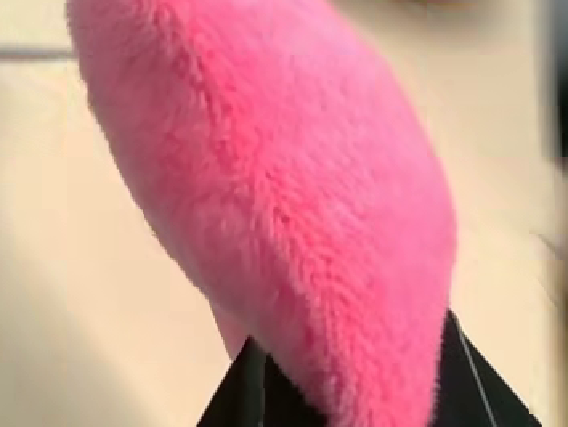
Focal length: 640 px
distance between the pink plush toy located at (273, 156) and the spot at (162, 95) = 1.3 centimeters
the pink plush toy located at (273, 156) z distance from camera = 6.0 centimeters
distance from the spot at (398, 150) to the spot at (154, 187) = 2.5 centimeters
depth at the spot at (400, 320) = 6.1 centimeters
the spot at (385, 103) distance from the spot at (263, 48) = 1.4 centimeters
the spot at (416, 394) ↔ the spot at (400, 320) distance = 0.7 centimeters
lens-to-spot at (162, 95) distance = 6.2 centimeters
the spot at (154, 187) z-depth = 6.4 centimeters
